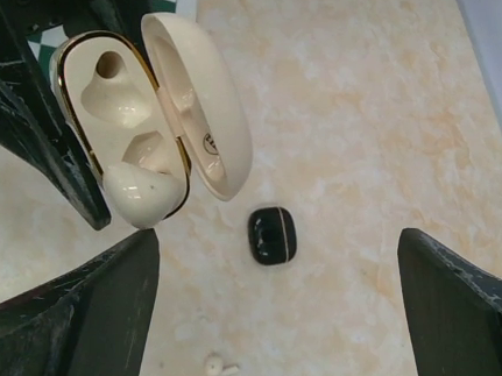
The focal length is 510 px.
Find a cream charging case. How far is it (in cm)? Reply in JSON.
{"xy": [156, 120], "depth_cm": 13.6}
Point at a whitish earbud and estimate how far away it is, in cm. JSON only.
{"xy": [142, 190], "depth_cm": 12.9}
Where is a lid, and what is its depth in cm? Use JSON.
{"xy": [198, 91], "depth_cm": 12.2}
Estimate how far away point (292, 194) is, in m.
0.505
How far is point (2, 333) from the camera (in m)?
0.073
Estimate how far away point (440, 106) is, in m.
0.617
